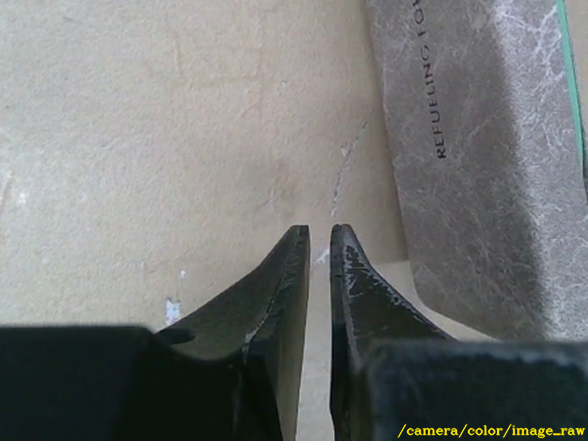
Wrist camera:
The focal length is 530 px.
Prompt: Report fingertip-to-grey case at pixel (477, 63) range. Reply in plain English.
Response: I estimate 6.4 cm.

